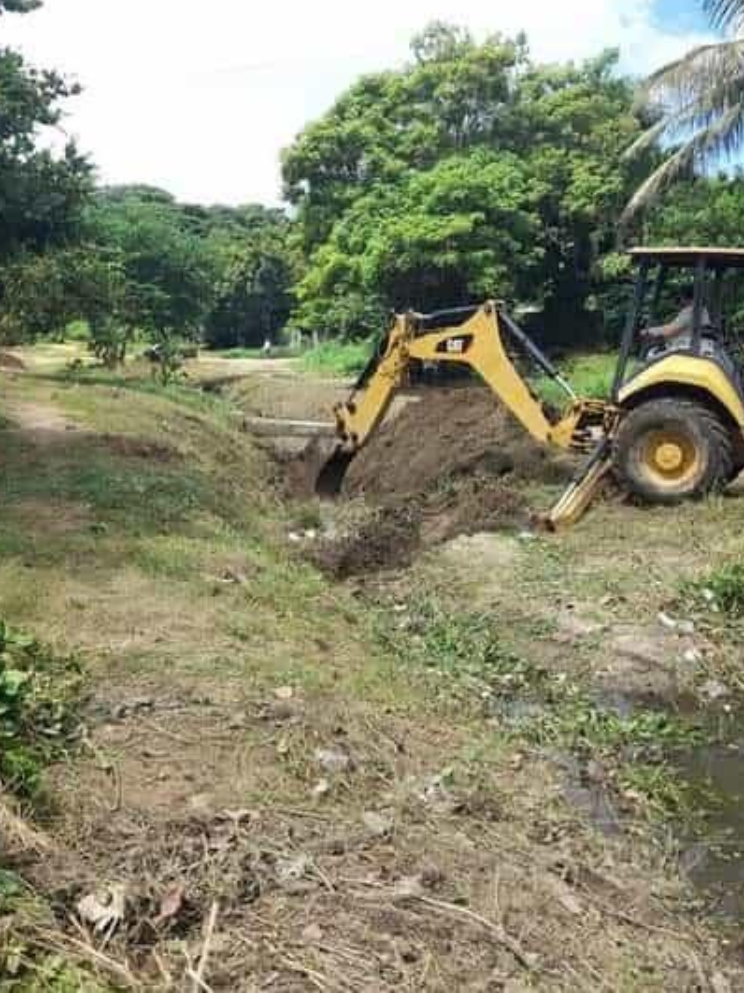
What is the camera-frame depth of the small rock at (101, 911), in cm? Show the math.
Edge pixels: (74, 907), (126, 907)
True size across the view ~ 15.9 cm
Size in pixels = 126 - 74 = 52 px
Focal length ~ 1050 px
Distance from the camera = focal length * true size / size in pixels = 1050 * 15.9 / 52 = 321.1 cm
